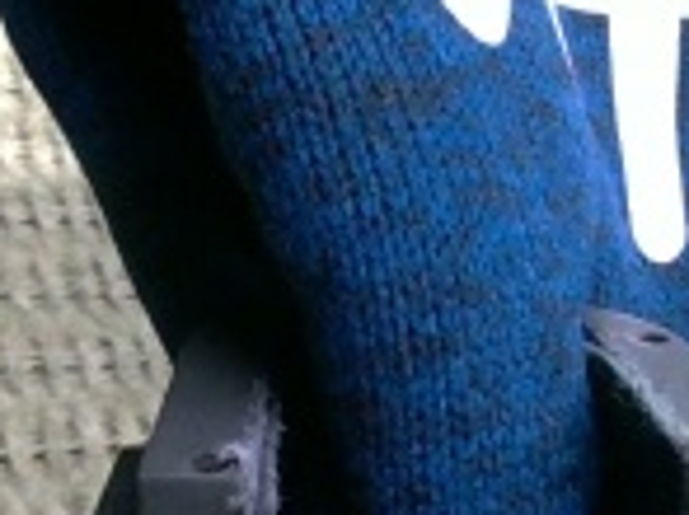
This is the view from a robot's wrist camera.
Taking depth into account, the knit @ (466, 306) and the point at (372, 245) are 8 mm apart.
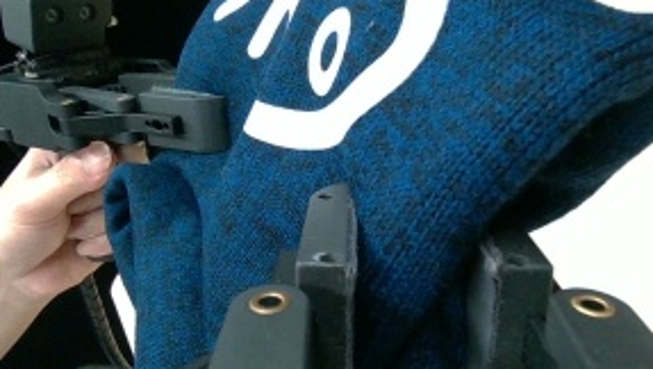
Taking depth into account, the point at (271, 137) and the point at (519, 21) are 69 mm apart.
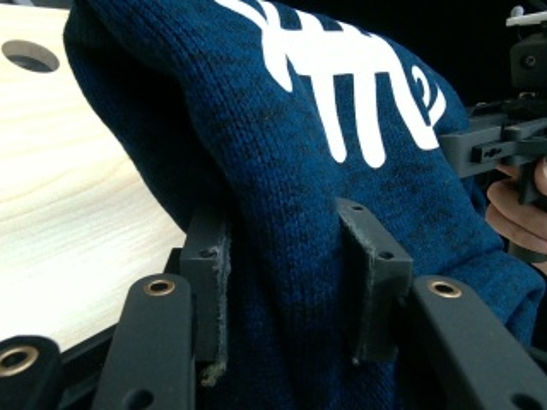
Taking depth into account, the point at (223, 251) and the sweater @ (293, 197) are 20 mm apart.
